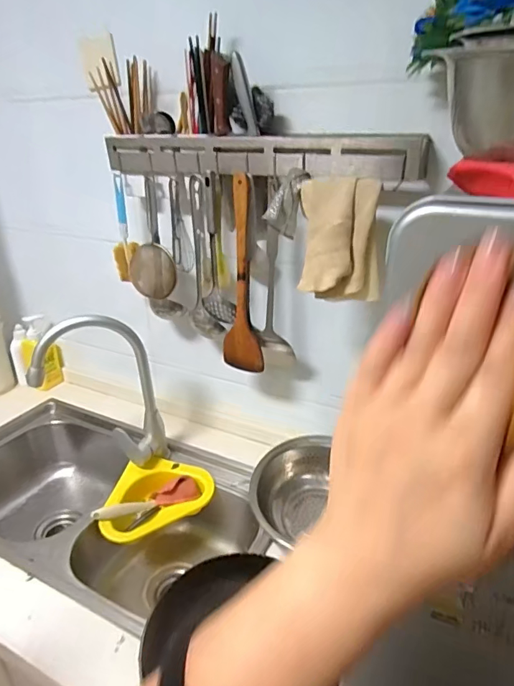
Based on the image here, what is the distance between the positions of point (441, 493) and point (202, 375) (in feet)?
3.221

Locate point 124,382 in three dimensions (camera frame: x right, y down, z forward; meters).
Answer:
(-0.410, 0.122, 1.405)

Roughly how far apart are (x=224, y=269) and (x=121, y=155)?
0.301m

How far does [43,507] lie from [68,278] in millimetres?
639

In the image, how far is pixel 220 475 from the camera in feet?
3.402

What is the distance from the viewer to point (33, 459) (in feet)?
3.919

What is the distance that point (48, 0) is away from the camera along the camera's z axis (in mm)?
1119

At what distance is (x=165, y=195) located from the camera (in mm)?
881

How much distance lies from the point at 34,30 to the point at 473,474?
4.549 feet

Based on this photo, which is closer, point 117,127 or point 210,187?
point 210,187

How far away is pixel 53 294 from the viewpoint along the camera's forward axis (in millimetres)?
1324

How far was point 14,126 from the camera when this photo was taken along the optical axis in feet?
3.716

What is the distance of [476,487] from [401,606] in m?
0.059

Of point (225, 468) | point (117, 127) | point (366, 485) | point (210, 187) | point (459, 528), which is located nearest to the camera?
point (459, 528)

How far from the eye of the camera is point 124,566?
930 mm

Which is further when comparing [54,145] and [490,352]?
[54,145]

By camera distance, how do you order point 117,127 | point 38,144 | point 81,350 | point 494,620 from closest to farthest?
point 494,620
point 117,127
point 38,144
point 81,350

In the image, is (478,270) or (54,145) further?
(54,145)

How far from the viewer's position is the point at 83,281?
1.378 meters

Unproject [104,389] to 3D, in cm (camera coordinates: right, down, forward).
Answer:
(-46.5, 14.4, 139.0)

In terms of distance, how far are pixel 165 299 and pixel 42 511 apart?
659mm

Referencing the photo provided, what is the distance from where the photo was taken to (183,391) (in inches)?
44.96

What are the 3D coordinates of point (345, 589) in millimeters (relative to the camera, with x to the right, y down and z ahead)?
(38, 106, 196)
